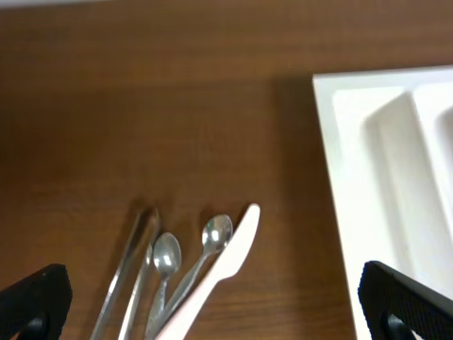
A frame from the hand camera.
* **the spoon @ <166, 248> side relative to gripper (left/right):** Left
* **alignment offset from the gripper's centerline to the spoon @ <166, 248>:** 1.8 inches left; 4.8 inches down
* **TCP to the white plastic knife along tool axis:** 6.2 inches
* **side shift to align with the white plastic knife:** 0.5 inches right
